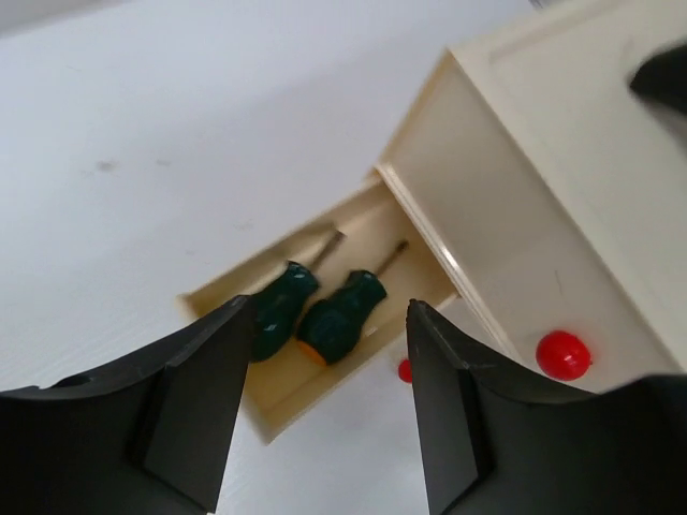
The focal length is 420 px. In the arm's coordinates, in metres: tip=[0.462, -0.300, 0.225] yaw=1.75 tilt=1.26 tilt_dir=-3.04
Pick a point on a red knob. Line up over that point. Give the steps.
Red knob: at (563, 354)
Where the gripper would land: (276, 369)
Error right in the picture ≈ 0.092 m
Error up in the picture ≈ -0.013 m (as if seen from straight overhead; perspective puts the point's pixel above the landing spot)
Picture right, in the arm's axes = (cos(yaw), sin(yaw)) = (cos(1.75), sin(1.75)) = (-0.178, 0.984)
Picture up, in the arm's axes = (-sin(yaw), cos(yaw)) = (-0.984, -0.178)
Move = error right * picture right + error up * picture up = 0.092 * (-0.178, 0.984) + (-0.013) * (-0.984, -0.178) = (-0.004, 0.093) m
Target = tip + move = (0.462, -0.300) + (-0.004, 0.093) = (0.458, -0.207) m
Distance to move = sqrt((-0.004)^2 + 0.093^2) = 0.093 m
Lined up before moving (within 0.02 m)? 0.093 >= 0.02, so no
